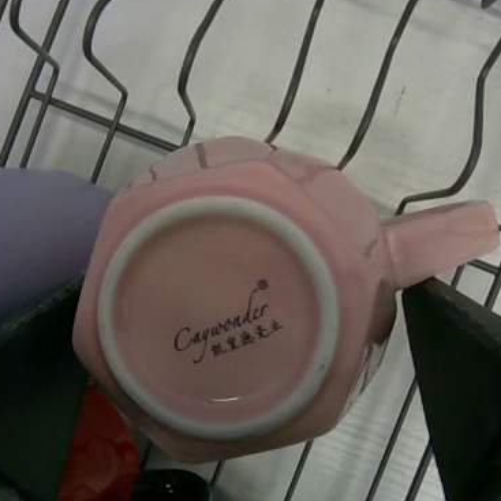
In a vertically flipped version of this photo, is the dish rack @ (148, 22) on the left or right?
Left.

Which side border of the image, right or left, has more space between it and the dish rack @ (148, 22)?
Right.

